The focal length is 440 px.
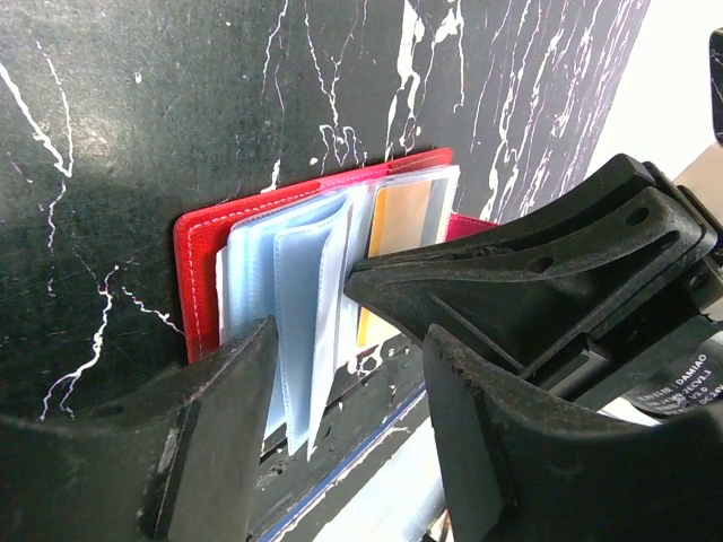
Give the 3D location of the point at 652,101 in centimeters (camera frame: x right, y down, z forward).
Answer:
(39.8, -23.1, 58.3)

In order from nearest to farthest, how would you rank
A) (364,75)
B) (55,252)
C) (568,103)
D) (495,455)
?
(495,455) < (55,252) < (364,75) < (568,103)

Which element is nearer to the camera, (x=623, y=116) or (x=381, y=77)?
(x=381, y=77)

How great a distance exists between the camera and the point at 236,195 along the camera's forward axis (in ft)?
0.444

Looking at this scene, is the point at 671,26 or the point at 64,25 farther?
the point at 671,26

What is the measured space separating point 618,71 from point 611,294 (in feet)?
1.690

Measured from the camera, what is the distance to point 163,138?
4.31 inches

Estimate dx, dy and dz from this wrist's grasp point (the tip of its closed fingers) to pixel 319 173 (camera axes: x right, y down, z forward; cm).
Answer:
(-1.1, -5.6, 1.3)

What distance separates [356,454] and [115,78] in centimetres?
27.7

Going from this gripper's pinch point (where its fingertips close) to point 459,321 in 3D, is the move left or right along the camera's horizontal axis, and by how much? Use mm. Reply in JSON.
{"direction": "right", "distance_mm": 44}

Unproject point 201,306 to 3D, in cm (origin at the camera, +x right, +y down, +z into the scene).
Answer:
(-4.7, 1.0, 13.6)

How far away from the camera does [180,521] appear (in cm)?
7.2

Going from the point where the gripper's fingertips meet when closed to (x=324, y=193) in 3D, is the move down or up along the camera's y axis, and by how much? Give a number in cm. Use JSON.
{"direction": "up", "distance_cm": 4.8}

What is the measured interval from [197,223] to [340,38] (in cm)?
7.7

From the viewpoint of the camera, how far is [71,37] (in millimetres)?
86

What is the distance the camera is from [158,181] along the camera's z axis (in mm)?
113

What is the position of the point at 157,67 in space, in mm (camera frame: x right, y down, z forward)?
(-45, -48, 102)

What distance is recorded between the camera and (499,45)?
0.242 m

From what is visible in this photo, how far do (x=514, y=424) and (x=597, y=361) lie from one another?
0.357 ft

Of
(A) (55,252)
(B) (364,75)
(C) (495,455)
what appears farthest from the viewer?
(B) (364,75)

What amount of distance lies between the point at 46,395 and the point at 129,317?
27 millimetres

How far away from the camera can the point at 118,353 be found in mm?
123

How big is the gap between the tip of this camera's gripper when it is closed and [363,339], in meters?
0.078

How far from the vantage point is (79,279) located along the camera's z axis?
106 millimetres

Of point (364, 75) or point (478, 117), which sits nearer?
point (364, 75)

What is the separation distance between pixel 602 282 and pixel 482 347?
5.0cm

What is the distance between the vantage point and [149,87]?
102 mm
